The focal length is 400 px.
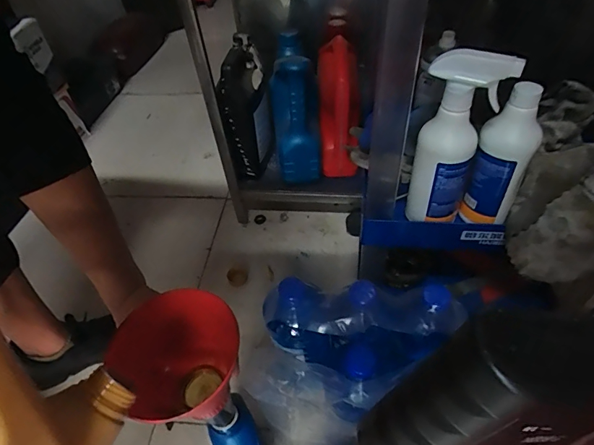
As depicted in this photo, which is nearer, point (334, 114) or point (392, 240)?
point (392, 240)

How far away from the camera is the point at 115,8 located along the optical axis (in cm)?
198.1

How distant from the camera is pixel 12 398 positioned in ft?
0.718

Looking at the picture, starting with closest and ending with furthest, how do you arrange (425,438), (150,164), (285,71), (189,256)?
(425,438) → (285,71) → (189,256) → (150,164)

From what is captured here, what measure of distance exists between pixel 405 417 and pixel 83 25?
2082 millimetres

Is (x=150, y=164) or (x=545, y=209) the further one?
(x=150, y=164)

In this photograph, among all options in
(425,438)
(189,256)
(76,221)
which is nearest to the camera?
(425,438)

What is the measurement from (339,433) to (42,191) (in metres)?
0.505

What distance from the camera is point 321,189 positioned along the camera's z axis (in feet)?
3.311

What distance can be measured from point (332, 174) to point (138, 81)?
159.2 centimetres

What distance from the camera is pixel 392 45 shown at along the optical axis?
38.7 centimetres

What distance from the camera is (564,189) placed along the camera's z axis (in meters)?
0.553

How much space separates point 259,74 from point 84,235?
2.043 ft

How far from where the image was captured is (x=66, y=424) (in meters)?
0.285

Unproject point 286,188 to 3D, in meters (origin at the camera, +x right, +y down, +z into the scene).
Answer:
(-0.026, -0.085, 1.001)

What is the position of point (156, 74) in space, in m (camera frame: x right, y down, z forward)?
(-0.749, -0.791, 2.145)

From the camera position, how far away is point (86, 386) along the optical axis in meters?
0.300

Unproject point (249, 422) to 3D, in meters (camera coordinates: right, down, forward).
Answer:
(-0.066, 0.279, 0.561)

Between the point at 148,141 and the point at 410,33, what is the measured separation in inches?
60.12

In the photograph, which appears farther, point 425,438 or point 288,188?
point 288,188

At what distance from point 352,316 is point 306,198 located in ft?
1.552

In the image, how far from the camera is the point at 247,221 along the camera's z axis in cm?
109.5

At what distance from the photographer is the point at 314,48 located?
96.1cm
